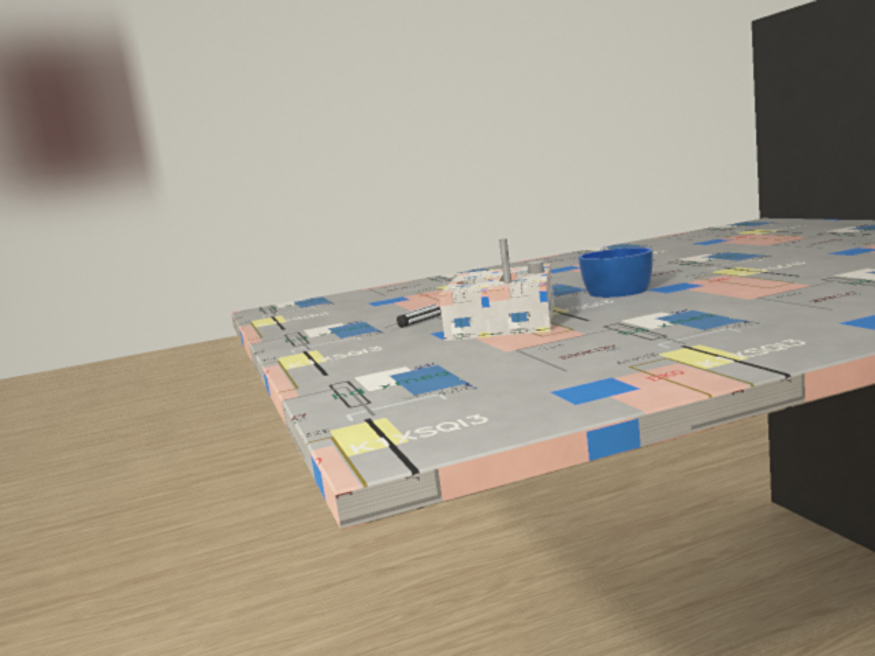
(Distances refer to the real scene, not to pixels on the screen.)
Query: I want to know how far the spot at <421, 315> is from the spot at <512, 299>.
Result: Around 8 inches.
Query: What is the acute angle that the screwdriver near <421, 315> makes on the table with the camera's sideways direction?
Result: Around 47 degrees.
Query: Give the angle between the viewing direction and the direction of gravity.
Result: Around 78 degrees.
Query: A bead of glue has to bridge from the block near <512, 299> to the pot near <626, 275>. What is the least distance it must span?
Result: Around 2 inches.
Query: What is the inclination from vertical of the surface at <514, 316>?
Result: Around 0 degrees.
